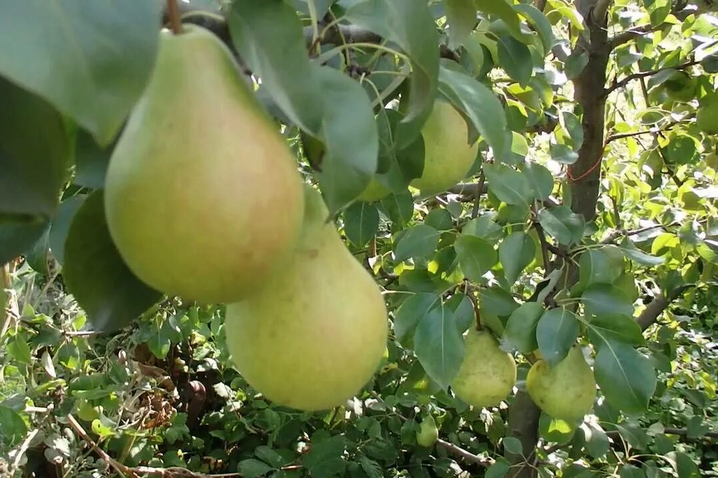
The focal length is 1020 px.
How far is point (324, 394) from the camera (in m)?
0.436
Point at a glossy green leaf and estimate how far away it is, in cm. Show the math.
Location: (101, 271)
Endpoints: (79, 210), (123, 326)
Span in the image = √((123 − 79)² + (326 − 210)²) = 124 px
Physical span ≈ 5.3 cm
Depth = focal length × physical span / span in the image = 1020 × 5.3 / 124 = 43.6 cm
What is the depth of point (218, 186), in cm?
35.4
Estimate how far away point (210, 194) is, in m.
0.354
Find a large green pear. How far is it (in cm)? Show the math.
Location: (201, 178)
Endpoints: (186, 26), (214, 301)
Span in the image = √((214 − 186)² + (301 − 26)²) = 276 px
Physical span ≈ 9.9 cm
Depth = focal length × physical span / span in the image = 1020 × 9.9 / 276 = 36.6 cm
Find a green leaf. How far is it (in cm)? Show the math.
Location: (346, 138)
Endpoints: (342, 73), (348, 202)
Span in the image = √((348 − 342)² + (202 − 73)²) = 129 px
Physical span ≈ 5.1 cm
Depth = focal length × physical span / span in the image = 1020 × 5.1 / 129 = 40.3 cm
